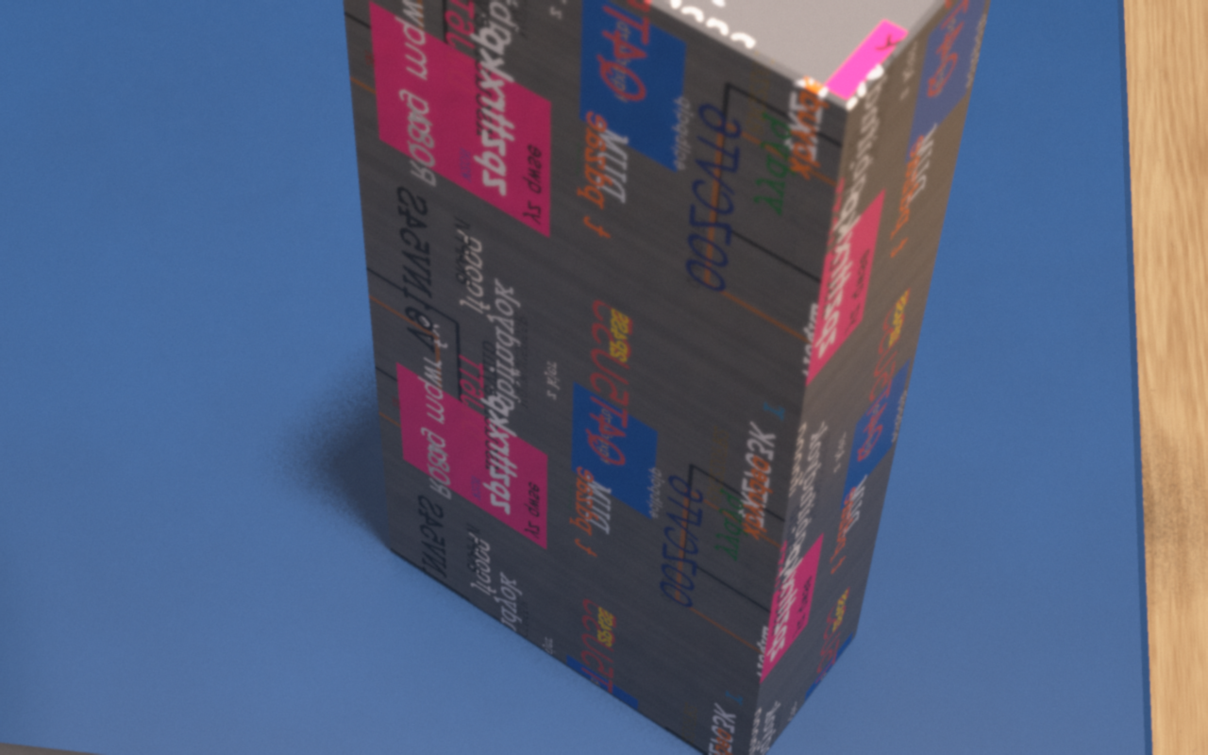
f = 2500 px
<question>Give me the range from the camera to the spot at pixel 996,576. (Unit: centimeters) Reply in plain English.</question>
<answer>Its depth is about 50.5 centimeters.</answer>
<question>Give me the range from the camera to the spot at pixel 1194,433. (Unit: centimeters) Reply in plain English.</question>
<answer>Its depth is about 139.6 centimeters.</answer>
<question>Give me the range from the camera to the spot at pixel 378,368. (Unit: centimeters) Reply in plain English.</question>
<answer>Its depth is about 45.2 centimeters.</answer>
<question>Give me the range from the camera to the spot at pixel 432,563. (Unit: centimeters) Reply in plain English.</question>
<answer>Its depth is about 49.6 centimeters.</answer>
